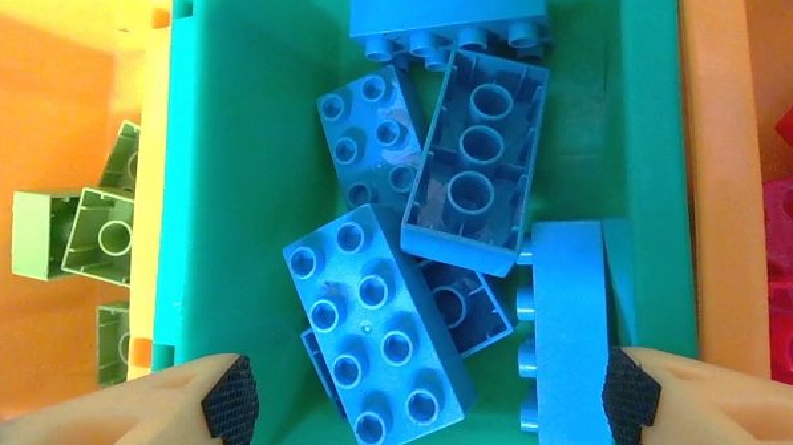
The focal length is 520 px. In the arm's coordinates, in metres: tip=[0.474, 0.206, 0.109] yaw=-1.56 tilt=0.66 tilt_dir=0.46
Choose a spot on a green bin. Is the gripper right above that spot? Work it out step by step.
Green bin: at (209, 59)
Spot straight below the gripper: (497, 327)
Gap right in the image ≈ -0.062 m
Gap up in the image ≈ 0.072 m
Image right, in the arm's axes = (cos(yaw), sin(yaw)) = (cos(-1.56), sin(-1.56)) = (0.011, -1.000)
Image up, in the arm's axes = (-sin(yaw), cos(yaw)) = (1.000, 0.011)
Move = gap right × image right + gap up × image up = -0.062 × (0.011, -1.000) + 0.072 × (1.000, 0.011) = (0.071, 0.063) m
New position = tip + move = (0.474, 0.206) + (0.071, 0.063) = (0.545, 0.269) m
Length of the move = √(0.071² + 0.063²) = 0.095 m
Lined up (within 0.02 m)? 0.095 ≥ 0.02, so no
